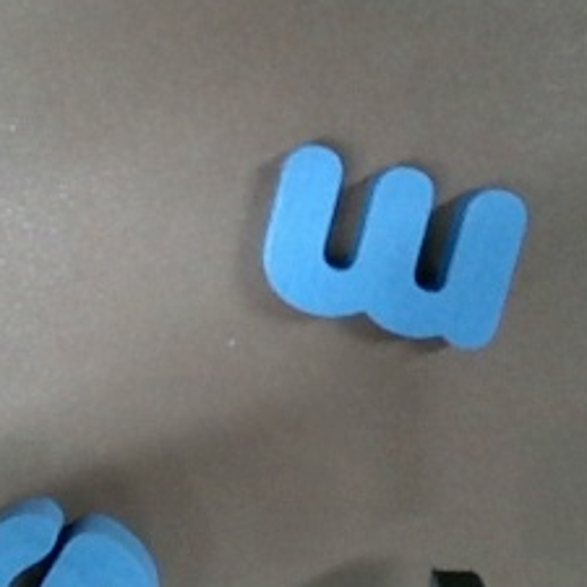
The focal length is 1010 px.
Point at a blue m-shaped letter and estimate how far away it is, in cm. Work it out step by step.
Location: (376, 285)
Endpoints: (269, 219), (513, 277)
Apparent size = √((513 − 269)² + (277 − 219)²) = 251 px
Physical size ≈ 3.7 cm
Depth = focal length × physical size ÷ apparent size = 1010 × 3.7 ÷ 251 = 14.9 cm
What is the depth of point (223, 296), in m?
0.157
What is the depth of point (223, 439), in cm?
16.0
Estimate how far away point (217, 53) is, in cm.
15.2
